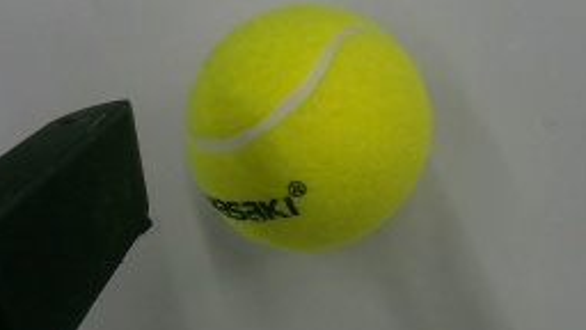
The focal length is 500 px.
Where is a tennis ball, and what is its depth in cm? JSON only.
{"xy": [310, 127], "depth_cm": 10.9}
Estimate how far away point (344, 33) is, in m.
0.117
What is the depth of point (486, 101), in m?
0.179
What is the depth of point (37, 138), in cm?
7.4
